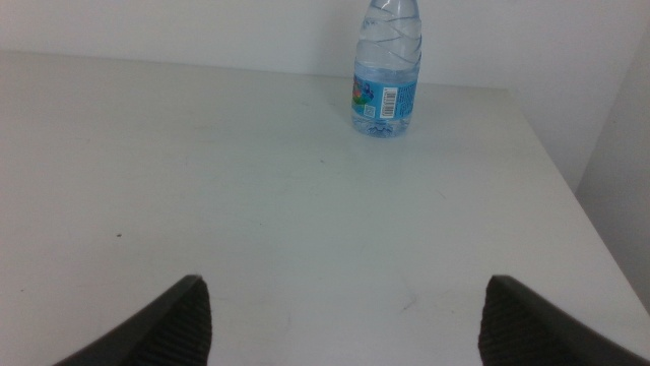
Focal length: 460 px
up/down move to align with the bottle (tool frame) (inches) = up 1.2
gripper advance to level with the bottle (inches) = 14.0
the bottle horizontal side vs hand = right
